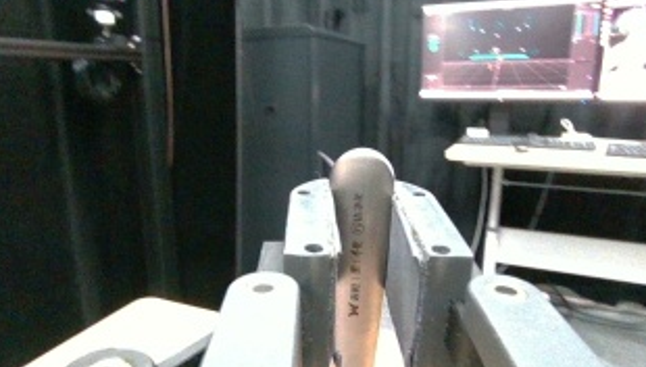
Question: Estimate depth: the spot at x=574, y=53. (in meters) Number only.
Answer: 1.58

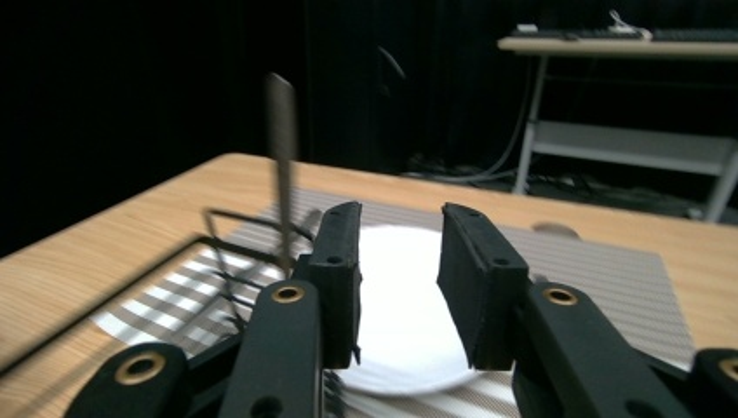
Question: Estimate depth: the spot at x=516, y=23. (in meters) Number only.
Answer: 1.75

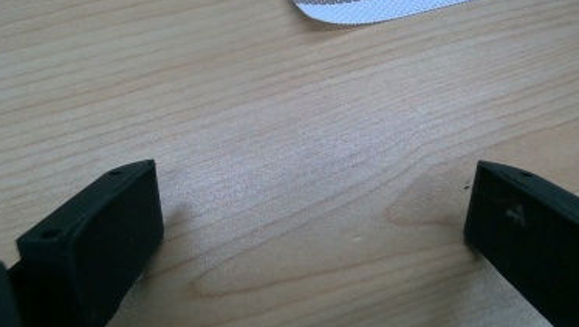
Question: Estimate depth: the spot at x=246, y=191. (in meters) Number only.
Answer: 0.10

